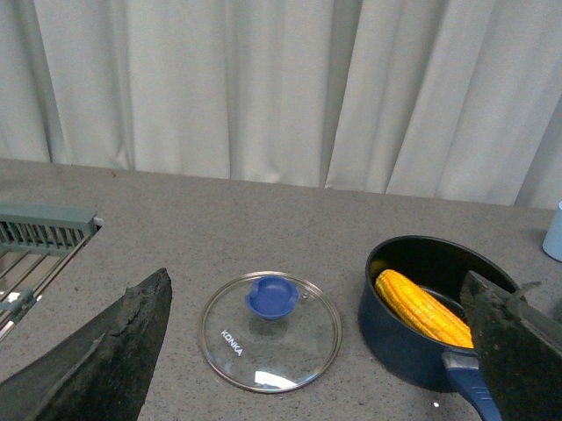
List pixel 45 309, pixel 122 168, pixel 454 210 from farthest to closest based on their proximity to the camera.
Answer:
pixel 122 168
pixel 454 210
pixel 45 309

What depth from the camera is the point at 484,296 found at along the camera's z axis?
0.289 ft

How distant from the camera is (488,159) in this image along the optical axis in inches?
26.19

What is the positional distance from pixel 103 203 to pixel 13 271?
0.173 m

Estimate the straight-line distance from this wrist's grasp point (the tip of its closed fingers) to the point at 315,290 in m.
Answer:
0.386

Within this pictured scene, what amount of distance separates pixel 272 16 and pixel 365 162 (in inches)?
12.24

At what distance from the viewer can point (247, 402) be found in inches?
13.59

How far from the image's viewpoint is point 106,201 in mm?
637

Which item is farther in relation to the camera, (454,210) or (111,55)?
(454,210)

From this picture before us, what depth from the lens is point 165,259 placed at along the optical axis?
0.518m

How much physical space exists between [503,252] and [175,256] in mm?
536

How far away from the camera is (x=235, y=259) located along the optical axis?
1.726 feet

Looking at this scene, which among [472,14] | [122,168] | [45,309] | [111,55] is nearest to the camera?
[45,309]

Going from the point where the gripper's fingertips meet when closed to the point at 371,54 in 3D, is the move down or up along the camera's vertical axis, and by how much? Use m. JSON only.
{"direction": "up", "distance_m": 0.281}

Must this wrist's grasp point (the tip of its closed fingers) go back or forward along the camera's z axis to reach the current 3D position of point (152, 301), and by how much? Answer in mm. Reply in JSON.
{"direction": "back", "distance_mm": 18}

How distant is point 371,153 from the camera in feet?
2.248

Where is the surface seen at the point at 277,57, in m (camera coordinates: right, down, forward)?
(-0.005, -0.271, 0.597)

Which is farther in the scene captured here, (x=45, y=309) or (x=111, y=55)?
(x=111, y=55)

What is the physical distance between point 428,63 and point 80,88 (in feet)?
2.035

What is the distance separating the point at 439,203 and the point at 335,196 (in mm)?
213

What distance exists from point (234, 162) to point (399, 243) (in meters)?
0.399

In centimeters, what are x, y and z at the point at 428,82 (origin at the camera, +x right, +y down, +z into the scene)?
(24.7, -22.4, 58.2)

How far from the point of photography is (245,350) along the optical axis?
39.4 centimetres

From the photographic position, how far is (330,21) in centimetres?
55.4

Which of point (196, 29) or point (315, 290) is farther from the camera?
point (196, 29)

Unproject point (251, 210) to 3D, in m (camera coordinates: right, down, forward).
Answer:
(-0.053, -0.010, 0.640)

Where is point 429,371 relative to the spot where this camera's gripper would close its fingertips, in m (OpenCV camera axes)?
(0.139, 0.138, 0.246)
